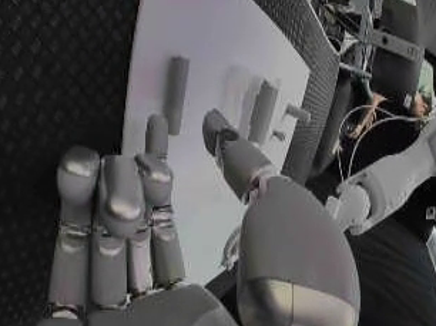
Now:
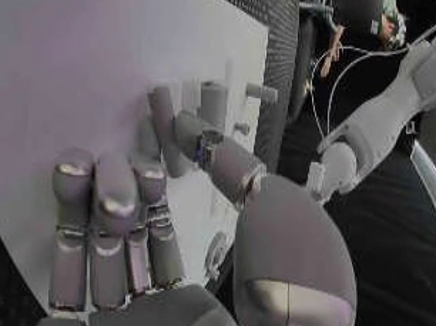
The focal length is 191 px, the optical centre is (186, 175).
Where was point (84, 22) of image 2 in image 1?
[210, 7]
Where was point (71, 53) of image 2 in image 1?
[200, 20]
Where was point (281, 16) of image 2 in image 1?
[322, 65]
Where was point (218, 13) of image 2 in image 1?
[277, 42]
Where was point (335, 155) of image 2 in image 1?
[352, 196]
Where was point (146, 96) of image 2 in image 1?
[228, 71]
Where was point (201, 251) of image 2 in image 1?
[226, 232]
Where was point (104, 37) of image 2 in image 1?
[217, 22]
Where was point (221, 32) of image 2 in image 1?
[277, 55]
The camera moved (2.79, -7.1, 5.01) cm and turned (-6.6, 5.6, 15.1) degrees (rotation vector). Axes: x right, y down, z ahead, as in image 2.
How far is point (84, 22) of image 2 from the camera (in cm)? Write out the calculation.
Same point in image 1: (210, 7)
Lens distortion: too large to triangulate
Estimated depth ≈ 8.0 cm
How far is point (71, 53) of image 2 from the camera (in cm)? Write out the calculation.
Same point in image 1: (200, 20)
Lens distortion: too large to triangulate
Estimated depth ≈ 8.1 cm
